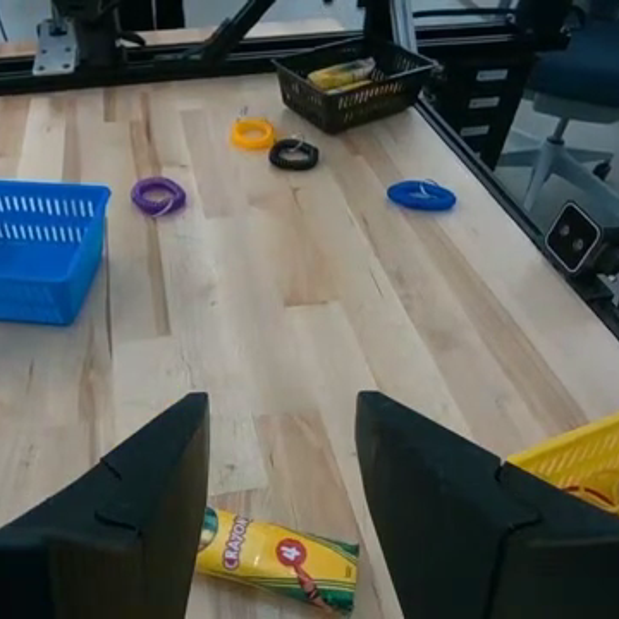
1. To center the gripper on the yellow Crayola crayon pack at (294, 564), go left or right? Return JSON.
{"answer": "right"}
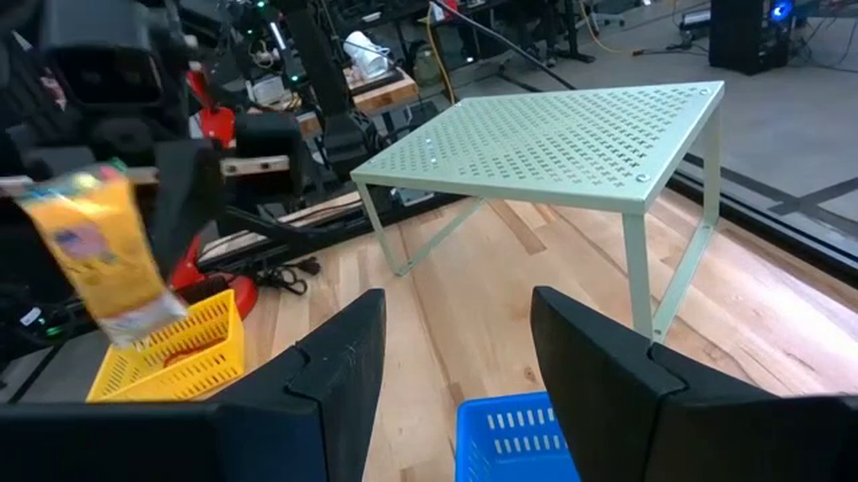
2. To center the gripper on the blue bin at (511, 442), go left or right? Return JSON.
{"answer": "right"}
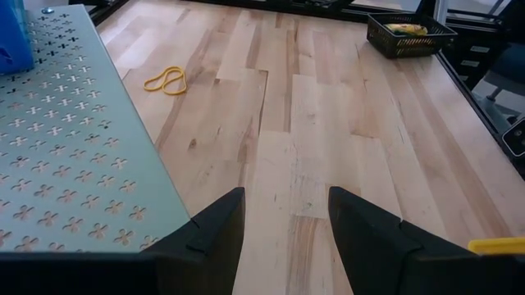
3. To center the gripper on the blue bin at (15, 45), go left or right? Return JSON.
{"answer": "left"}
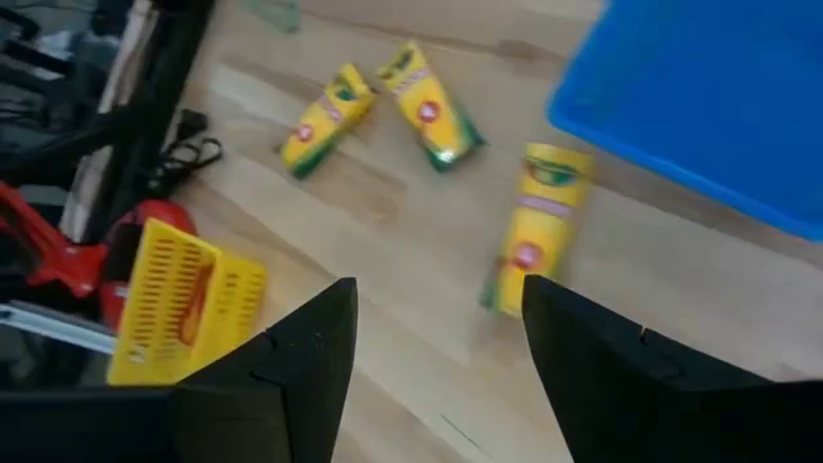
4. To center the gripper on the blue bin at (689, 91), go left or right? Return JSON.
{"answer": "right"}
